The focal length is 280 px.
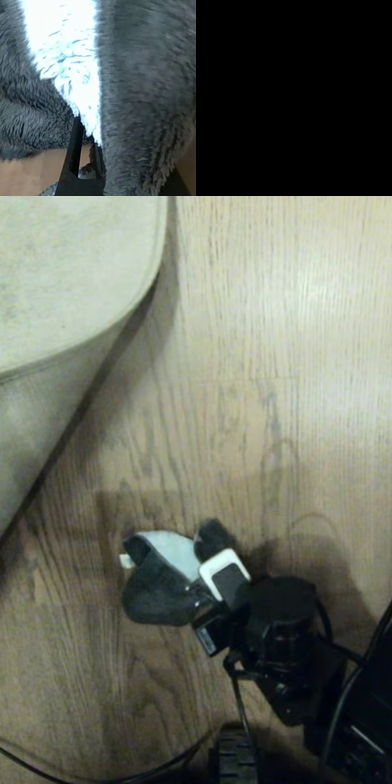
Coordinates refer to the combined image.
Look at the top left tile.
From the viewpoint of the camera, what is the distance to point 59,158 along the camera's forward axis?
0.167m

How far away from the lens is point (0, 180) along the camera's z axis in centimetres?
19.3

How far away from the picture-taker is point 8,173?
18.8cm

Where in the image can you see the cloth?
(147, 54)

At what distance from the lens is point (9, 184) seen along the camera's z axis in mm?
192
